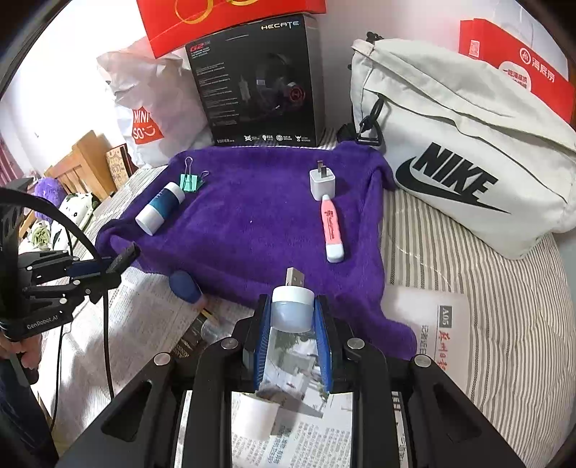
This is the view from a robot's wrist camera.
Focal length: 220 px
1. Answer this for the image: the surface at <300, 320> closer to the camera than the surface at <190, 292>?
Yep.
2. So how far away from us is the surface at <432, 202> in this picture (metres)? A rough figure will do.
0.23 m.
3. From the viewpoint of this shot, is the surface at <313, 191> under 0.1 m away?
Nope.
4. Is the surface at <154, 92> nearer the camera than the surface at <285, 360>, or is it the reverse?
The surface at <285, 360>.
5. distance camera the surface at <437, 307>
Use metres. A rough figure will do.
0.16 m.
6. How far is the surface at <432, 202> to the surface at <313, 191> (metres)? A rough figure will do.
0.15 m.
